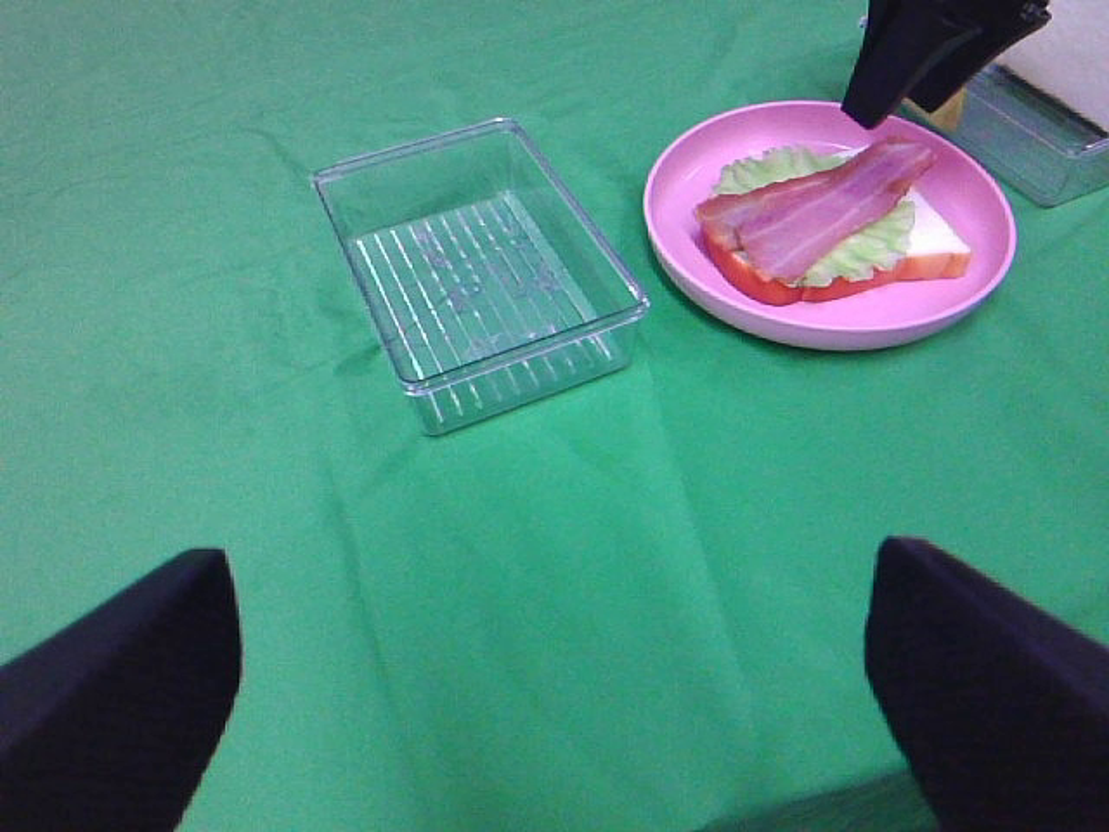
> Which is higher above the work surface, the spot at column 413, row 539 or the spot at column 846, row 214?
spot at column 846, row 214
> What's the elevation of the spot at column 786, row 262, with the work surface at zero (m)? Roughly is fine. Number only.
0.03
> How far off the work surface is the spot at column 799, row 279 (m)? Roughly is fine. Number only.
0.02
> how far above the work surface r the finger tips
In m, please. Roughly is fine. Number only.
0.24
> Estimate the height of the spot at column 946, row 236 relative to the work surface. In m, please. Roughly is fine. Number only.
0.02
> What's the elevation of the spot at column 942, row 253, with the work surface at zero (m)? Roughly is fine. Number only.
0.02
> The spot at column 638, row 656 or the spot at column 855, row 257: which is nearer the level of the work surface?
spot at column 638, row 656
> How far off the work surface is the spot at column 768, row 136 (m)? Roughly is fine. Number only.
0.02
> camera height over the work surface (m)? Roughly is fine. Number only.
0.36
